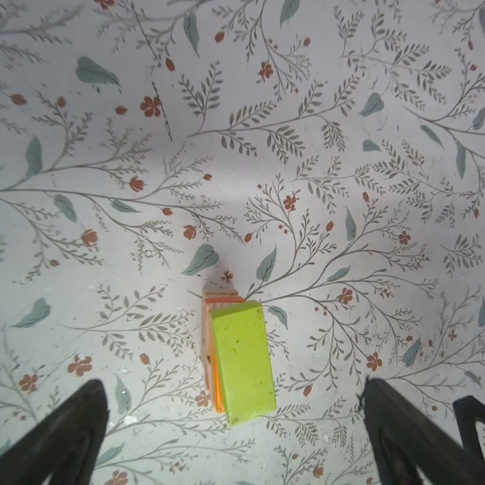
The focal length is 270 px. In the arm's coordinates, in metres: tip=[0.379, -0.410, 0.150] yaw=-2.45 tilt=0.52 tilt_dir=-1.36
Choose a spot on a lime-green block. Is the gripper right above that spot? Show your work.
Lime-green block: at (238, 320)
Where the gripper would land: (208, 336)
Error right in the picture ≈ 0.016 m
Error up in the picture ≈ 0.007 m
Picture right, in the arm's axes = (cos(yaw), sin(yaw)) = (cos(-2.45), sin(-2.45)) = (-0.770, -0.638)
Picture up, in the arm's axes = (-sin(yaw), cos(yaw)) = (0.638, -0.770)
Move = error right × picture right + error up × picture up = 0.016 × (-0.770, -0.638) + 0.007 × (0.638, -0.770) = (-0.008, -0.016) m
Target = tip + move = (0.379, -0.410) + (-0.008, -0.016) = (0.371, -0.426) m
Length of the move = √((-0.008)² + (-0.016)²) = 0.018 m
Lined up (within 0.02 m)? 0.018 < 0.02, so yes
